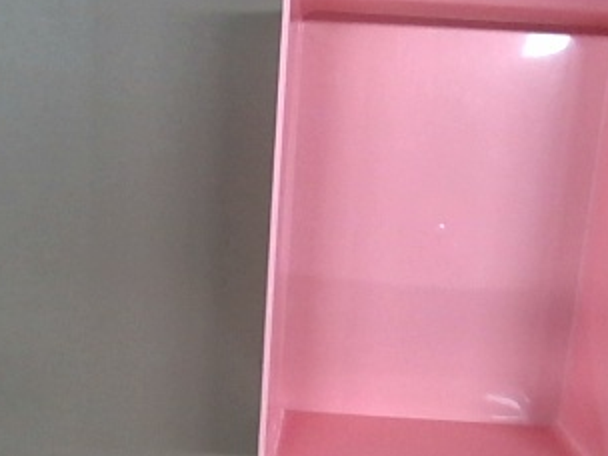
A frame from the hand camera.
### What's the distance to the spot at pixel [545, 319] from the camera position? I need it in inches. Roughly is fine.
23

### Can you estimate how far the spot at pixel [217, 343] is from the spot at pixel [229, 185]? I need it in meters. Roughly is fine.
0.12

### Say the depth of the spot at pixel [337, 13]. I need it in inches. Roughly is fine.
22

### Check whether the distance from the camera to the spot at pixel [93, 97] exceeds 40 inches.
No

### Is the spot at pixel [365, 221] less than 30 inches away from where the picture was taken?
Yes

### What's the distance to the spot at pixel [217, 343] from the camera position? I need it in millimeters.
589

